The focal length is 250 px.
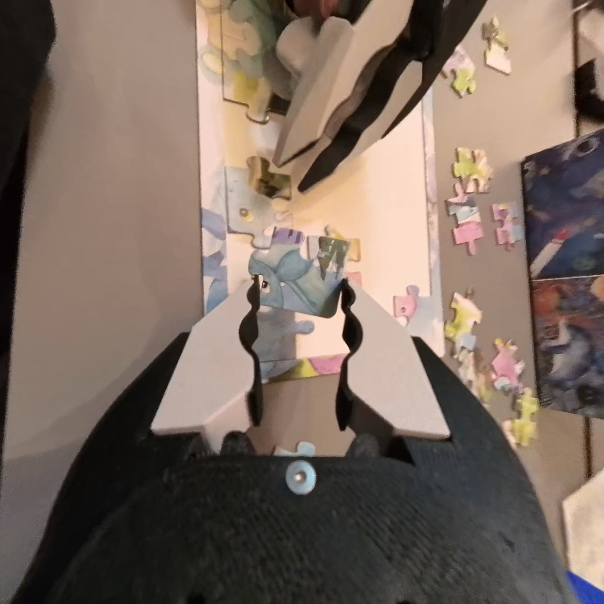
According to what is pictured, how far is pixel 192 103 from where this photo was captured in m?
0.165

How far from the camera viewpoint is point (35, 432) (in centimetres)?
13.1

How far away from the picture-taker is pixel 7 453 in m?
0.126

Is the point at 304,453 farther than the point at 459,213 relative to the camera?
No

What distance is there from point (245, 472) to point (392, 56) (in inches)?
8.22

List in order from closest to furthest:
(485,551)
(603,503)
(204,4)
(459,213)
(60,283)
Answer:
(485,551)
(60,283)
(204,4)
(459,213)
(603,503)

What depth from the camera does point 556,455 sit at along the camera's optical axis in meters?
0.315

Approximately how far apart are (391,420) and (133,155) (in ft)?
0.628

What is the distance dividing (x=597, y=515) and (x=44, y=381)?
24.72 inches

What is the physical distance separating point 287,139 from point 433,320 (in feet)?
0.657

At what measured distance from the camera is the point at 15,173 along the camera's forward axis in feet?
0.431

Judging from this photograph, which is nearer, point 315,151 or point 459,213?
point 315,151

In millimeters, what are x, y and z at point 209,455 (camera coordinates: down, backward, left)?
(40, -66, 24)

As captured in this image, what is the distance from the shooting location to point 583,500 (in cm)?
33.1

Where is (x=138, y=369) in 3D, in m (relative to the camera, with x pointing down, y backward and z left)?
(0.040, -0.149, 0.096)

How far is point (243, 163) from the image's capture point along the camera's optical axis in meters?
0.176

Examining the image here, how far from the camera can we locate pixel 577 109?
37.7cm

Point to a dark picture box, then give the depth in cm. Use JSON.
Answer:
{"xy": [562, 261], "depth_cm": 28.5}
